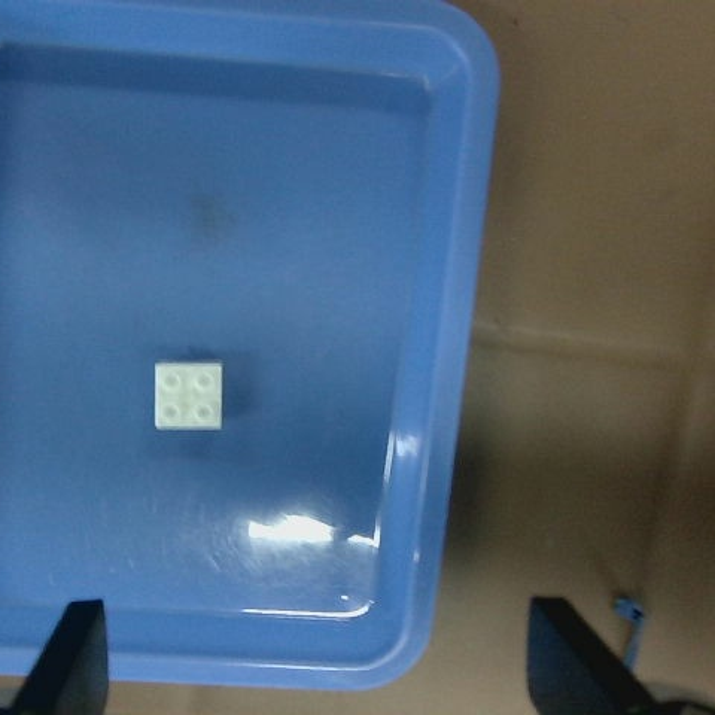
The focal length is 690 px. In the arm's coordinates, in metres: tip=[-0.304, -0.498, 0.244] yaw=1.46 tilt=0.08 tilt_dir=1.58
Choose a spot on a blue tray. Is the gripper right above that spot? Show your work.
Blue tray: pixel (240, 186)
Where the gripper would land: (259, 428)
Error right in the picture ≈ -0.007 m
Error up in the picture ≈ 0.126 m
Picture right, in the arm's axes = (cos(yaw), sin(yaw)) = (cos(1.46), sin(1.46)) = (0.111, 0.994)
Picture up, in the arm's axes = (-sin(yaw), cos(yaw)) = (-0.994, 0.111)
Move = error right × picture right + error up × picture up = -0.007 × (0.111, 0.994) + 0.126 × (-0.994, 0.111) = (-0.126, 0.007) m
Goal = tip + move = (-0.304, -0.498) + (-0.126, 0.007) = (-0.430, -0.491) m
Length of the move = √((-0.126)² + 0.007²) = 0.126 m
Lined up (within 0.02 m)? 0.126 ≥ 0.02, so no
